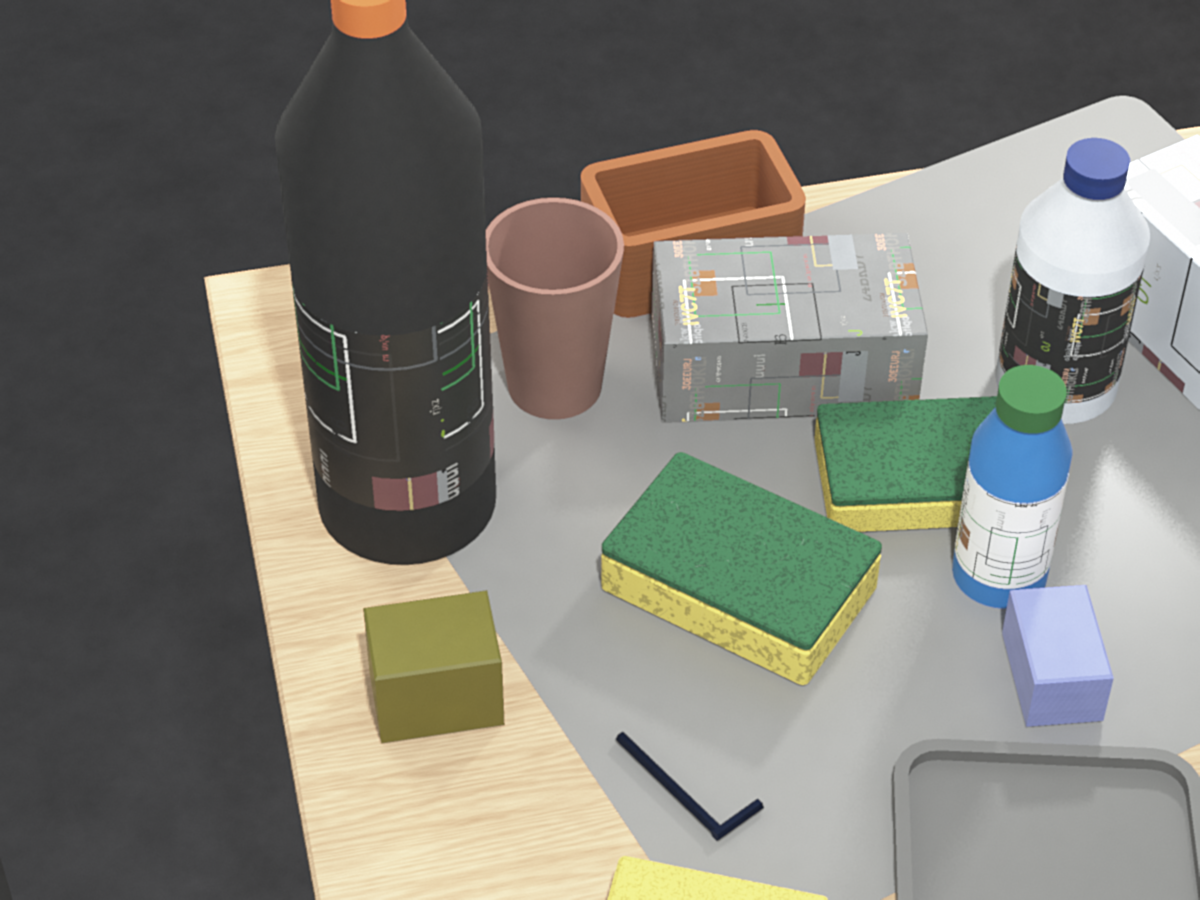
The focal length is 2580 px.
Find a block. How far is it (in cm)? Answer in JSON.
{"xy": [1057, 655], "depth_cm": 115.8}
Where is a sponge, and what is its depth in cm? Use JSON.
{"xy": [741, 567], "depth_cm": 119.5}
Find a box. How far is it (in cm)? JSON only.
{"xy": [785, 325], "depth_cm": 126.9}
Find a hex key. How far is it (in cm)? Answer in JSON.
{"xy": [685, 797], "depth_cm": 114.0}
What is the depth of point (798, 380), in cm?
128.5
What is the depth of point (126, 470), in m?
2.368
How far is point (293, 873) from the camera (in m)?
2.070
